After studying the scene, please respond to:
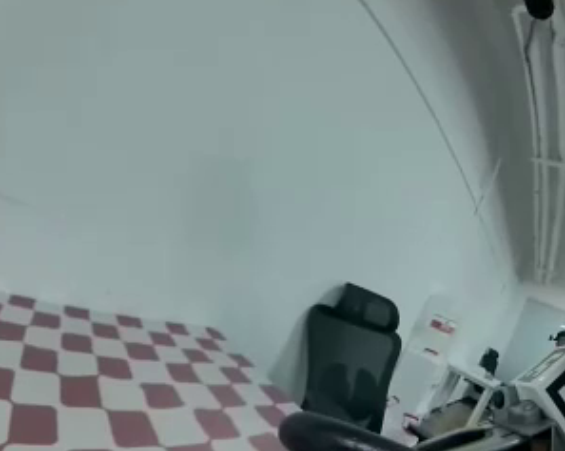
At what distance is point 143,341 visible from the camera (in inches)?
24.93

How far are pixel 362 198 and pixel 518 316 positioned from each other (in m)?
4.576

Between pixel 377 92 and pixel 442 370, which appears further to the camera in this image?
pixel 442 370

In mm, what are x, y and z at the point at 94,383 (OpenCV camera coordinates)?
(-325, 235, 399)

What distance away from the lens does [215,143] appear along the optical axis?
85.5 cm

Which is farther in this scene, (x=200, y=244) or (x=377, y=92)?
(x=377, y=92)

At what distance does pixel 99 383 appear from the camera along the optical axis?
406 millimetres

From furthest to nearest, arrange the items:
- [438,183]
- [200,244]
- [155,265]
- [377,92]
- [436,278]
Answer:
[436,278], [438,183], [377,92], [200,244], [155,265]

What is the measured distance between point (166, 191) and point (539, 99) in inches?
84.59

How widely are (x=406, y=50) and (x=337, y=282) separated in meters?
1.128

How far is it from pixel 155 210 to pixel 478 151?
2.101 metres

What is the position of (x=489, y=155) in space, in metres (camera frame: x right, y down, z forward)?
(1.599, -0.661, 1.992)

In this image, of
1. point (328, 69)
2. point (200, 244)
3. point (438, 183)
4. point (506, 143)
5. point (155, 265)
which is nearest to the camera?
point (155, 265)

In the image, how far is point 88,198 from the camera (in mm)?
674

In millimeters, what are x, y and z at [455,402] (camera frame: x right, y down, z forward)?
(2447, 2439, 3055)

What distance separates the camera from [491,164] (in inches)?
80.85

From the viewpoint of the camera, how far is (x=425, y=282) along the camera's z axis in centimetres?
173.8

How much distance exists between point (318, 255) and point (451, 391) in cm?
315.4

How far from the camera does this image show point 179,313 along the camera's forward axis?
84.8cm

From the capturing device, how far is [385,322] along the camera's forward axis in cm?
120.8

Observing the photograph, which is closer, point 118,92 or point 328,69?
point 118,92

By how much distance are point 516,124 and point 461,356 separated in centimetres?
263.0

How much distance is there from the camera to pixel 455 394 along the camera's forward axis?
9.924ft
